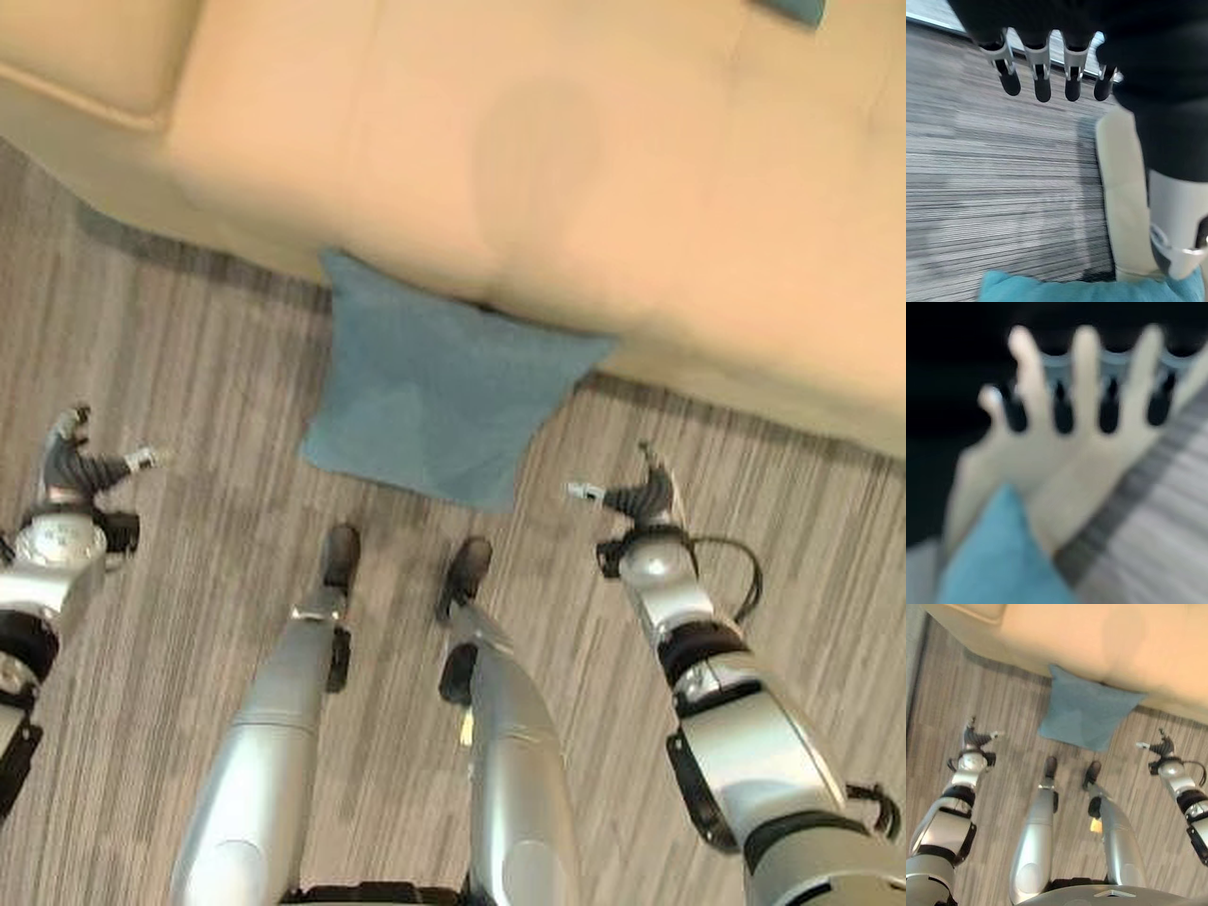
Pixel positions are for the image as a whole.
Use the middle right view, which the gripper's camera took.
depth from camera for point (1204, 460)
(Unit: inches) 24.5 inches.
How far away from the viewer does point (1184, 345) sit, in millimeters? 91 millimeters.
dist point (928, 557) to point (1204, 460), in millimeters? 628 millimeters.
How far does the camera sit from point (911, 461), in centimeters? 6.8 centimeters.
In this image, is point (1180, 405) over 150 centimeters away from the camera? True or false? False.
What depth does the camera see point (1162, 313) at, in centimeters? 7.9 centimeters.
